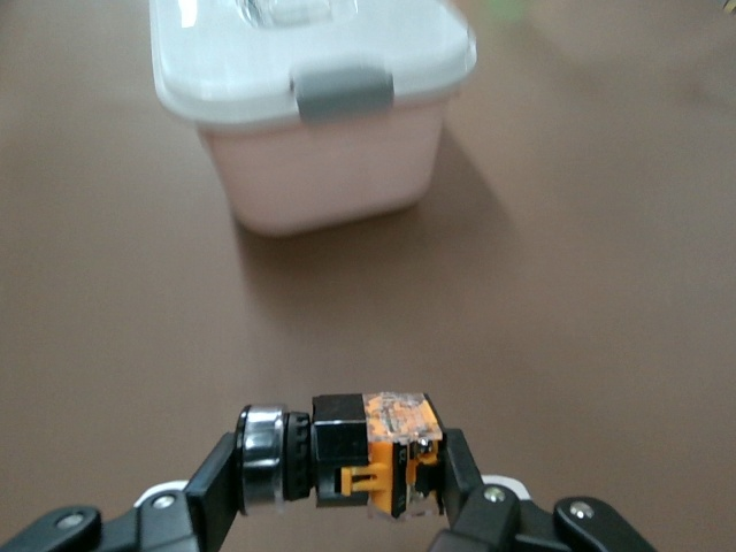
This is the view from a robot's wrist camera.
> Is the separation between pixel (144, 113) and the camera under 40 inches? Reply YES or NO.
YES.
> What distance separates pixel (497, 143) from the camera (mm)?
506 millimetres from the camera.
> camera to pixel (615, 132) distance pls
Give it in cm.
Roughly 51.7 centimetres from the viewpoint.
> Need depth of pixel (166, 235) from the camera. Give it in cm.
42.6 centimetres.
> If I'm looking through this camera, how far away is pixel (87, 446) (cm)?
It's about 30.4 centimetres away.
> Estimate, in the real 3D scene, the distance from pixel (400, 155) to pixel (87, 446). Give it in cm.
Just about 31.3 centimetres.
